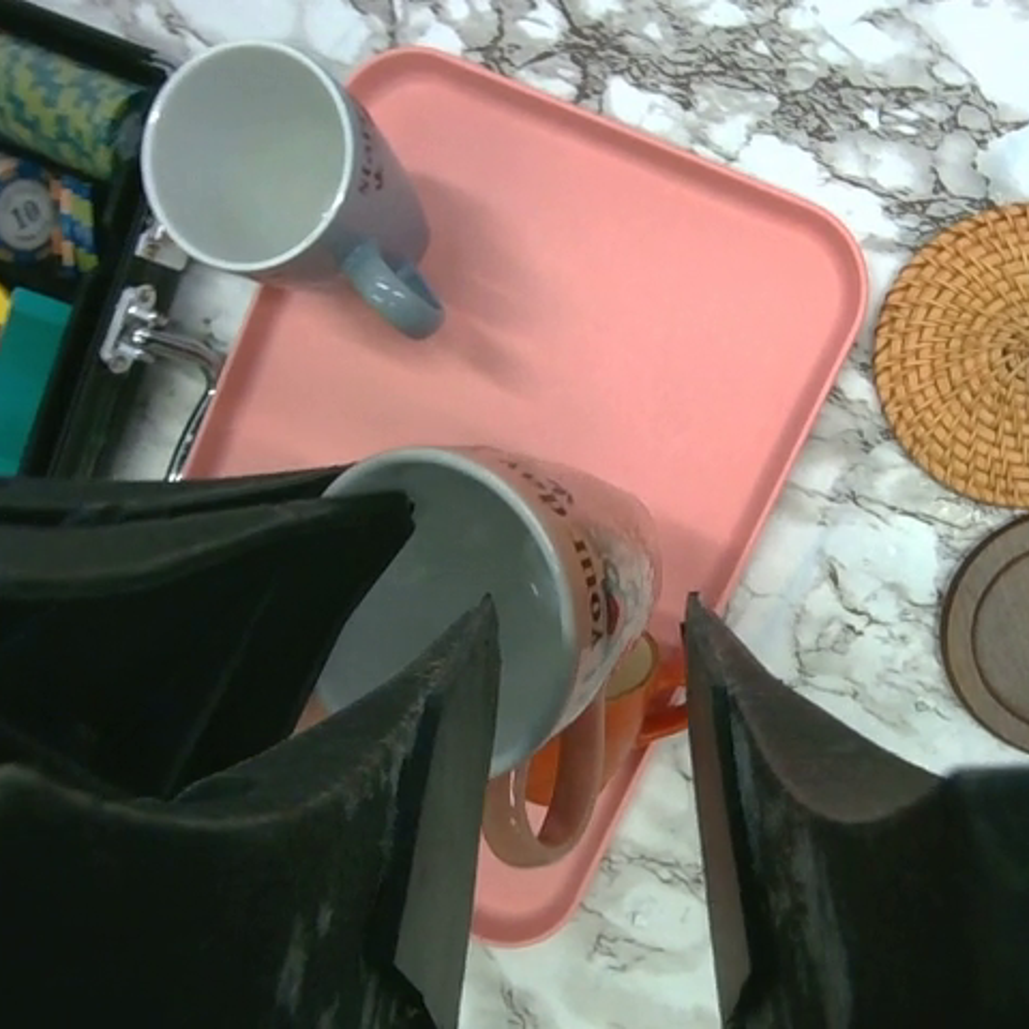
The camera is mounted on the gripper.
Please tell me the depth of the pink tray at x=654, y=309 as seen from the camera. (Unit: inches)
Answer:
12.5 in.
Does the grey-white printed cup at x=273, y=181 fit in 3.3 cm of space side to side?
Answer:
No.
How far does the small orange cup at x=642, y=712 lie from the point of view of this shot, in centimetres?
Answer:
28.4 cm.
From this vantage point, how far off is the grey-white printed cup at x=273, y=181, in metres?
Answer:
0.299 m.
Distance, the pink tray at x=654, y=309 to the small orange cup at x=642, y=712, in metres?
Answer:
0.148 m.
